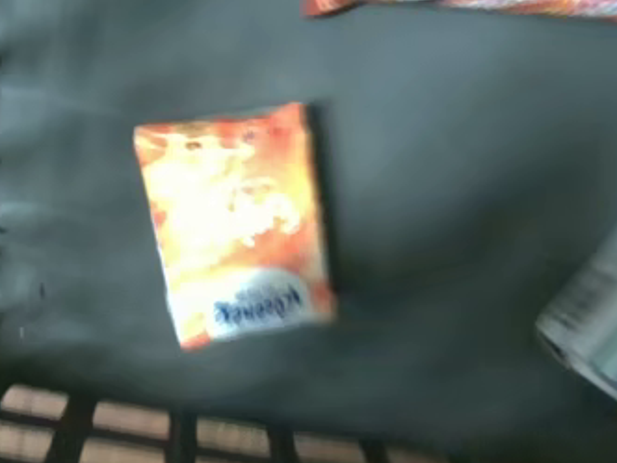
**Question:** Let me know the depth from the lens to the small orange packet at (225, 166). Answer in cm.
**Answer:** Estimated at 19.4 cm.

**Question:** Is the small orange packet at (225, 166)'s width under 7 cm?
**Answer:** Yep

